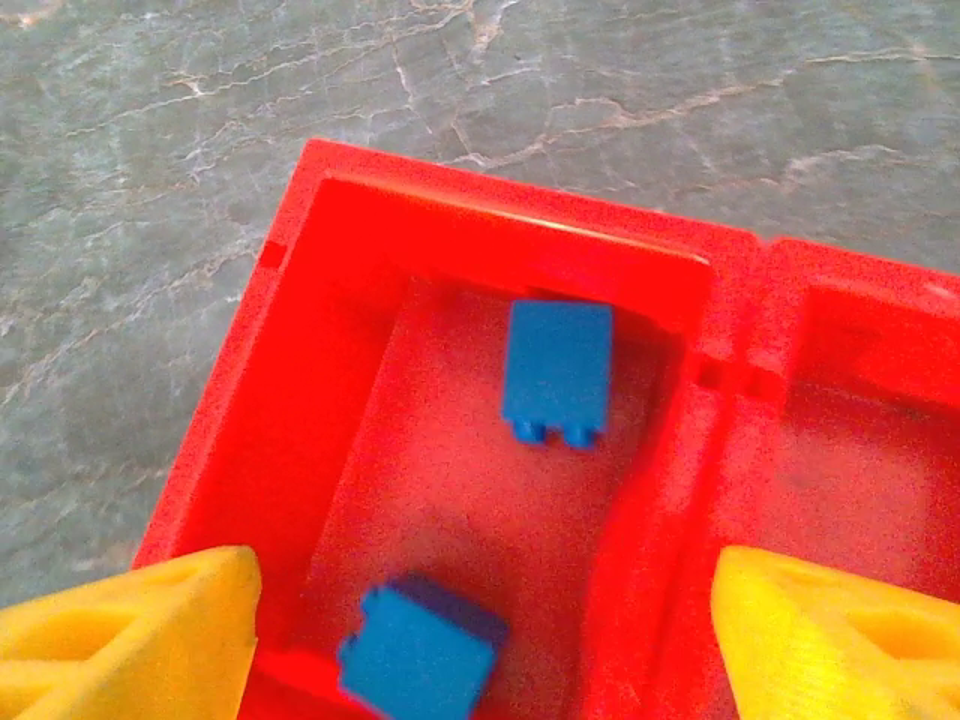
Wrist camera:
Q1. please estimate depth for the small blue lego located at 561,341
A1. Around 7.1 inches.

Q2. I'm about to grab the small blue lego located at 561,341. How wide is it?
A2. Around 1.3 inches.

